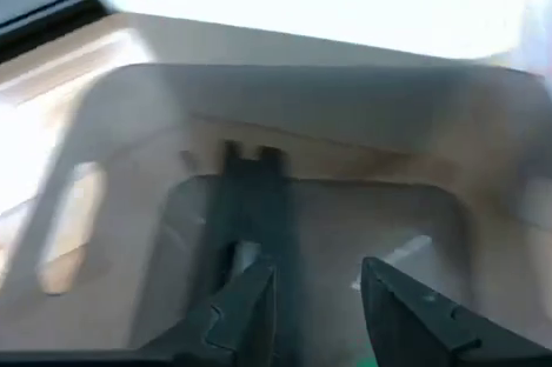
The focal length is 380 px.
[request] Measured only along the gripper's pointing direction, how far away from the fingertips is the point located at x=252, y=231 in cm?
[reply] Around 9.9cm.
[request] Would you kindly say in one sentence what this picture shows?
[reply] It shows a blurry close view of a gripper's dark jaws over a see-through grey plastic bin that holds a long dark object.
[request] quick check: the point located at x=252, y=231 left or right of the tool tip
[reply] Left.
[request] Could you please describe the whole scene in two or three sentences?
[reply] A translucent grey plastic bin with a handle slot in its side fills most of the view, and a long dark object with two prongs at its end is inside it. The dark jaws of a gripper reach in from the bottom edge, and a small bit of green shows between them. The picture is blurry, with very bright light along the top and left.
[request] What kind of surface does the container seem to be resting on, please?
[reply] A light tan, wood-like surface
